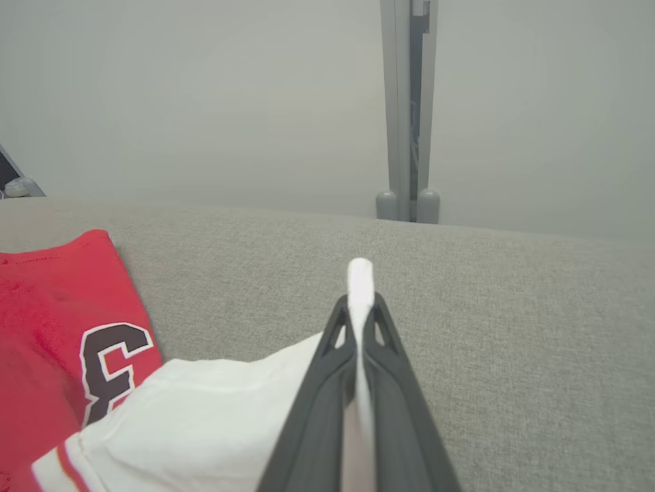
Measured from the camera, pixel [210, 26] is 53.2 cm away.
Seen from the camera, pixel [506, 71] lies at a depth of 43.3 cm.
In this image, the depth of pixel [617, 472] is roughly 12.5 cm.
